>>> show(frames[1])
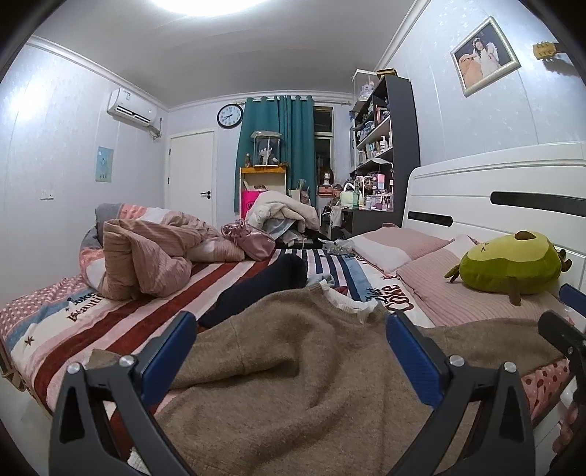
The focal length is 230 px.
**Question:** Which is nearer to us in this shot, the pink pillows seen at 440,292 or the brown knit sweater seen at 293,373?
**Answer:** brown knit sweater

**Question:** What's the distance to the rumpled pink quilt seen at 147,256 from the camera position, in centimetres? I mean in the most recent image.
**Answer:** 59.8

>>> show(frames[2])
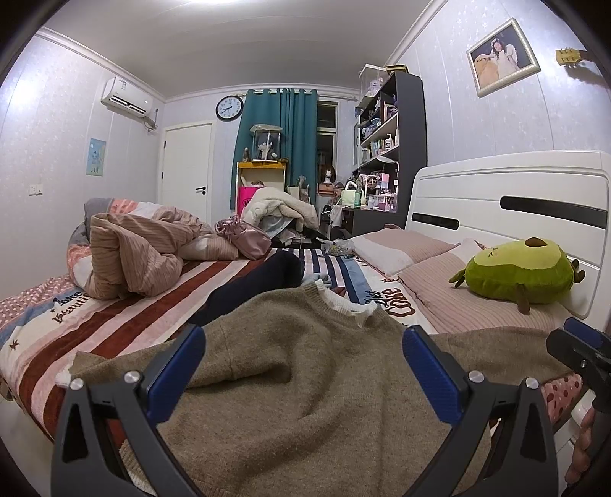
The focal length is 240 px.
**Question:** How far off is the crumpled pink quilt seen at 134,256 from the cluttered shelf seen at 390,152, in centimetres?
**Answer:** 188.8

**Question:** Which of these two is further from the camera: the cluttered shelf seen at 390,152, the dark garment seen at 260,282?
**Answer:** cluttered shelf

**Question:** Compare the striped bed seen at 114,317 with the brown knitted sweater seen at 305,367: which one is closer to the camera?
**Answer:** brown knitted sweater

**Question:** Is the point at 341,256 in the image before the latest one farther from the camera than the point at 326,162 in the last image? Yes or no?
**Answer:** No

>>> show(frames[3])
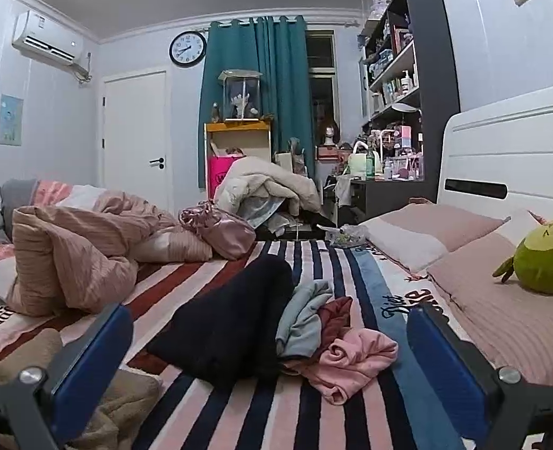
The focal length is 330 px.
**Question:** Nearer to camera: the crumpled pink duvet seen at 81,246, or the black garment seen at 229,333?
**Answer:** black garment

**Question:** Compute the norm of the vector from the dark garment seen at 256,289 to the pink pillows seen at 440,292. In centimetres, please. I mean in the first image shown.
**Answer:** 54.2

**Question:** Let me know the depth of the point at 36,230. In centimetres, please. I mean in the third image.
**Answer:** 56.6

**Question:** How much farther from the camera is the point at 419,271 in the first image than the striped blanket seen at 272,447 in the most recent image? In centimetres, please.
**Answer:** 42.3

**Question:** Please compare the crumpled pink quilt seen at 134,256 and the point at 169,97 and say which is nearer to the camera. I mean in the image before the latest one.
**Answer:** crumpled pink quilt seen at 134,256

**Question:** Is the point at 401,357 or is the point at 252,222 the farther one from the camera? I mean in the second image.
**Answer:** point at 252,222

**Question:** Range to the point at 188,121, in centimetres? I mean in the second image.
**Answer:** 280.6

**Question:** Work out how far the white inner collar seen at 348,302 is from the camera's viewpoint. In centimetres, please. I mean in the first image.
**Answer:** 50.3

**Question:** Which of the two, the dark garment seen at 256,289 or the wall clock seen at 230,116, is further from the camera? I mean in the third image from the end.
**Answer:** wall clock

